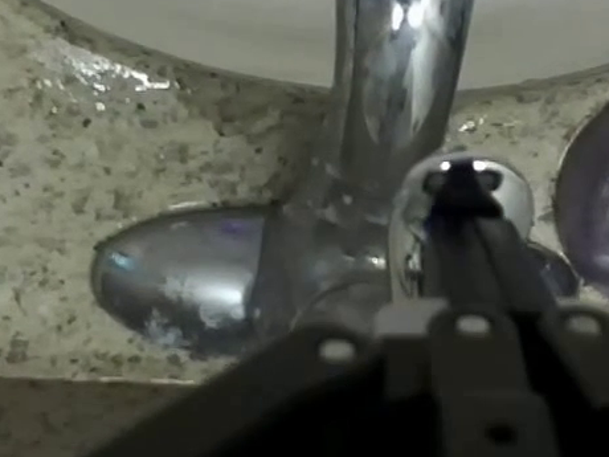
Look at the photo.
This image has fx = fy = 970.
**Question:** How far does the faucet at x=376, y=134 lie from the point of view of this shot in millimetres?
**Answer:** 249 millimeters

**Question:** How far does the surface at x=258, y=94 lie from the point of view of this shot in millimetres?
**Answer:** 305 millimeters

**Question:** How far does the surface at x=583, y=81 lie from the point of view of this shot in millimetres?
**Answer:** 315 millimeters

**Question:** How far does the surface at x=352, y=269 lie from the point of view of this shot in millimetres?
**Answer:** 262 millimeters

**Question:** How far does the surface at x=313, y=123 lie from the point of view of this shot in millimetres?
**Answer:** 311 millimeters

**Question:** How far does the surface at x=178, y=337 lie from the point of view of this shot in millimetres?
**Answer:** 309 millimeters

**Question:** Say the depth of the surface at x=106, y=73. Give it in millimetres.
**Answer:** 298 millimeters

